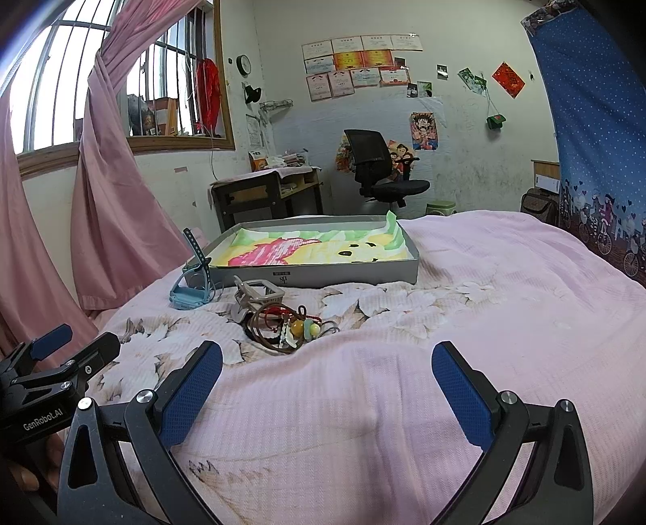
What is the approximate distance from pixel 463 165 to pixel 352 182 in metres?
1.089

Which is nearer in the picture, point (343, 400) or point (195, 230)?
point (343, 400)

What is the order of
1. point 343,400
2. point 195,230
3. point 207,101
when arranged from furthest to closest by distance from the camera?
point 207,101, point 195,230, point 343,400

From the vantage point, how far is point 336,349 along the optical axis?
0.197m

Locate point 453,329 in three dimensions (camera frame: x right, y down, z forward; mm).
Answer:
(125, 56, 214)

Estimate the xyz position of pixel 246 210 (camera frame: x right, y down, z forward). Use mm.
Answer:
(-411, -323, 1224)

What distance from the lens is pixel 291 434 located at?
11.6 cm

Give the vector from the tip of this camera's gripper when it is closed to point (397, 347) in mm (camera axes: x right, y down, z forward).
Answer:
(56, 23, 53)

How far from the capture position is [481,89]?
1.523 metres

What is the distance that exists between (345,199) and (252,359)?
7.223ft

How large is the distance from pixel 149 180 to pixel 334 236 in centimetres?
82.0

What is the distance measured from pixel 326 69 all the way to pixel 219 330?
2475mm

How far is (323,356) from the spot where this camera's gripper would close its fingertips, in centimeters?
6.6

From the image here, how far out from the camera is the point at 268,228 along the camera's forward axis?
1.816 feet

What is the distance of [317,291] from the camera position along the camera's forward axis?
0.310 metres

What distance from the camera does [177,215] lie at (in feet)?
3.075

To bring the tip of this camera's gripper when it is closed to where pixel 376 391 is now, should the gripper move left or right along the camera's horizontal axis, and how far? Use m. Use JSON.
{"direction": "right", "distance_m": 0.033}

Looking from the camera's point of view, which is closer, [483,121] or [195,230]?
[195,230]

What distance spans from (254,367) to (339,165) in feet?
7.337

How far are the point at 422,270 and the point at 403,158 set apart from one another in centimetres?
202.6

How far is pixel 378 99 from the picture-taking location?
1.809 metres

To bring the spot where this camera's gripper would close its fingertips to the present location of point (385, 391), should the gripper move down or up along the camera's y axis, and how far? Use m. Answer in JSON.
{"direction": "down", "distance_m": 0.042}

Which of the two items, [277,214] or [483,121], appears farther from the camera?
[483,121]

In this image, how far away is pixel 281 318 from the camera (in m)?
0.263

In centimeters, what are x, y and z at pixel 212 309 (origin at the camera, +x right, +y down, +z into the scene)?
(-13.2, 4.4, 26.8)

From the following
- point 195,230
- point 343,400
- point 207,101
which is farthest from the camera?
point 207,101

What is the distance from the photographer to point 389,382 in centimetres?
15.2
